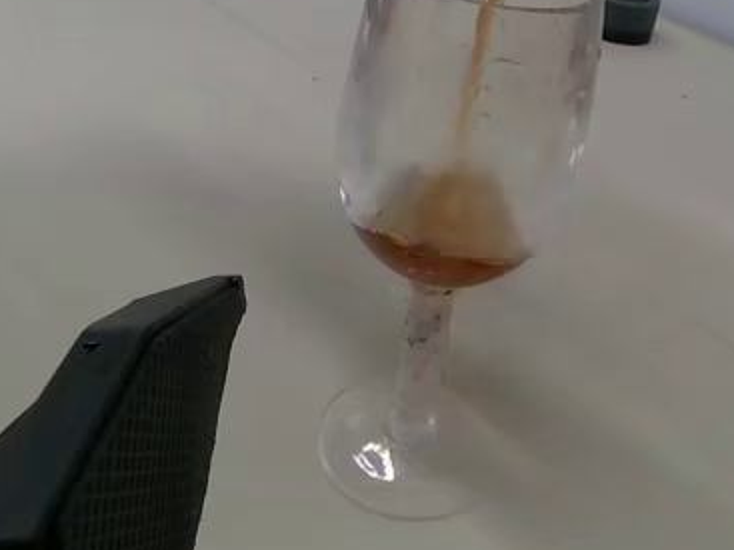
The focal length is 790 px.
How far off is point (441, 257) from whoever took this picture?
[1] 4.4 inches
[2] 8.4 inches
2
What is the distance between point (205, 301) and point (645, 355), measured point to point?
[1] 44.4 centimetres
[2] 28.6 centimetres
2
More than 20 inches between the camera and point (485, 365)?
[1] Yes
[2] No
2
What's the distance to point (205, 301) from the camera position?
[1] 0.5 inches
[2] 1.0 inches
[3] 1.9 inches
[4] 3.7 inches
4
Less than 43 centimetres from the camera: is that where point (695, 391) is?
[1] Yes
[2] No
1
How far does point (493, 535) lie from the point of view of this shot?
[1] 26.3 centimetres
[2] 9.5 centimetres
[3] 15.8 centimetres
1
